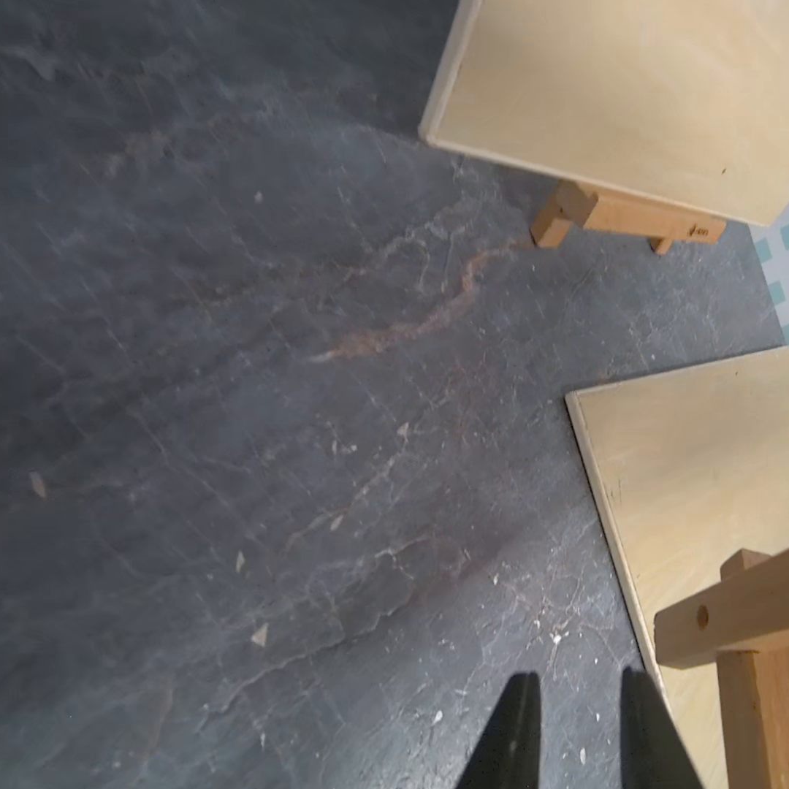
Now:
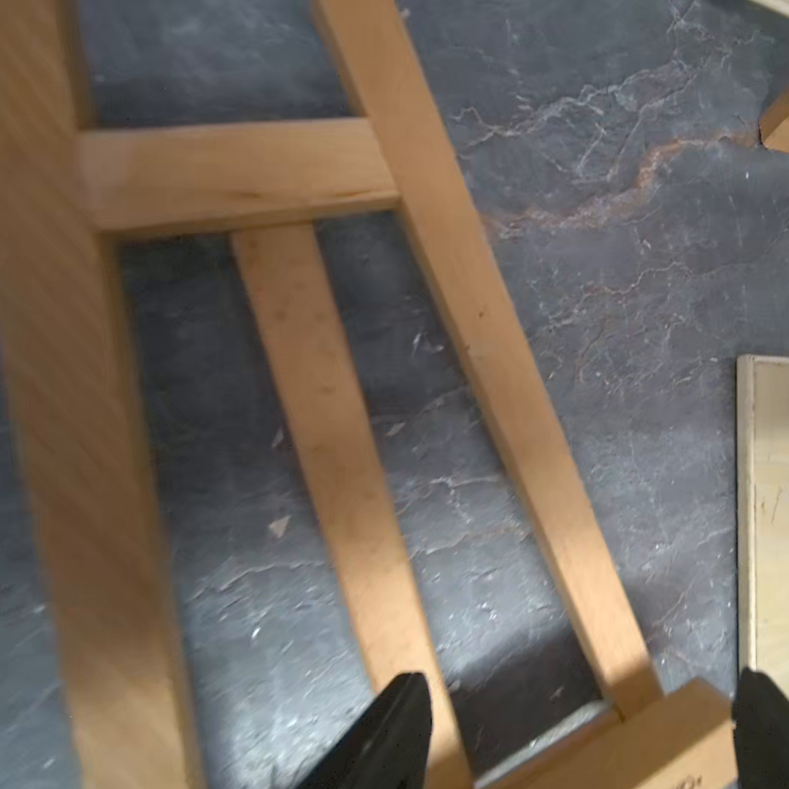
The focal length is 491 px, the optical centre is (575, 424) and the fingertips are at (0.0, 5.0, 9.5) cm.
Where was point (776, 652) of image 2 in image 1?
[650, 596]
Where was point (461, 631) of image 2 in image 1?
[431, 669]
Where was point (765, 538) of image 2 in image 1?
[620, 516]
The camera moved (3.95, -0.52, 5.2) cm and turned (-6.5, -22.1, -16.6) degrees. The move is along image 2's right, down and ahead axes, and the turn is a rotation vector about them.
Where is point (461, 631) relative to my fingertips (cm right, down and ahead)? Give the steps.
Match in image 1: (431, 669)
Lens distortion: small
With the camera's turn undone = (431, 669) rotated by (6.5, 22.1, 16.6) degrees = (574, 572)
Disparity in x = 574 - 461 = 113 px
Pixels from centre = 574 - 575 = -1 px
Depth = (focal length · move right - pixels from centre · move ahead) / disparity = (491 · 3.95 - (-1) · 5.2) / 113 = (1939.45 - (-5.2)) / 113 = 1944.65 / 113 = 17.2 cm
Right of the camera ≈ -4.1 cm
Down from the camera ≈ 6.9 cm
Offset = (right, down, depth) - fingertips = (-4.1, 6.9, 17.2) - (0.0, 5.0, 9.5) = (-4.1, 1.9, 7.7) cm
Would the fingertips close on that exact spot? no
